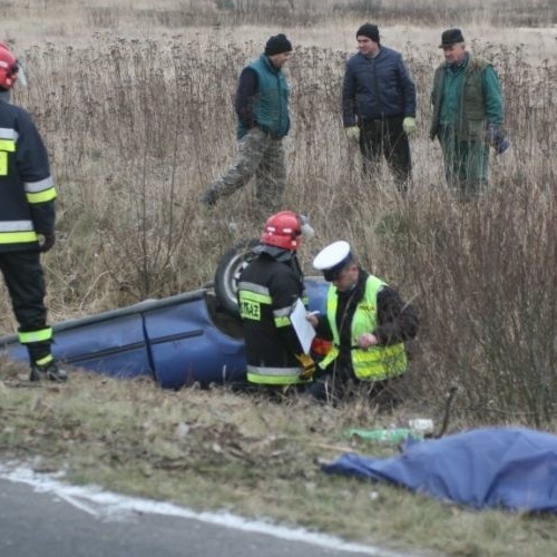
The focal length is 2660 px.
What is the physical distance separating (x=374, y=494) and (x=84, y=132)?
17955mm

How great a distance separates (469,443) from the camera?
10939 mm

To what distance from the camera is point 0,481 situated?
35.5 ft

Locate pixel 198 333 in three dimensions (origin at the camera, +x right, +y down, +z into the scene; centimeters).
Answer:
(-54, 37, 1792)

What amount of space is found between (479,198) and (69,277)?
6.49 meters

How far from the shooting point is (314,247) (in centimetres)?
2302

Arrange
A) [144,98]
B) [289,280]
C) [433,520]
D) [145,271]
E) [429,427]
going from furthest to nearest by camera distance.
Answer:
1. [144,98]
2. [145,271]
3. [289,280]
4. [429,427]
5. [433,520]

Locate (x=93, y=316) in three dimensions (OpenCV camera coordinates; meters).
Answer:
(-1.25, 0.26, 17.96)

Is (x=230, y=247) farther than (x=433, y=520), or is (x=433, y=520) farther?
(x=230, y=247)

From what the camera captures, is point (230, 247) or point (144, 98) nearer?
point (230, 247)

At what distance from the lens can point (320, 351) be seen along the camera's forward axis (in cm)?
1730

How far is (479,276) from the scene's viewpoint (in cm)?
1544

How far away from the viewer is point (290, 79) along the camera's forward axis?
31712mm

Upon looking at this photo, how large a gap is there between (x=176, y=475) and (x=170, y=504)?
682mm

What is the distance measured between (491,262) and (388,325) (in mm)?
869

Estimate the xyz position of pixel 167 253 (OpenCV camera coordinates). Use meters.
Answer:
(-0.95, -0.22, 22.84)

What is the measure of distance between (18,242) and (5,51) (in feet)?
3.57

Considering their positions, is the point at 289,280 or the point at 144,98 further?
the point at 144,98

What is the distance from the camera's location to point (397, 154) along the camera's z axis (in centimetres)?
2415

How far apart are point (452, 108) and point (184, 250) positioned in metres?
2.67

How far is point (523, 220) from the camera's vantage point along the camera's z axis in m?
15.8

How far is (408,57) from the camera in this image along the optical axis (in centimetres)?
3454

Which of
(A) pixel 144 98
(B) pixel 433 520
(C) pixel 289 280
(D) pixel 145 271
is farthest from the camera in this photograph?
(A) pixel 144 98
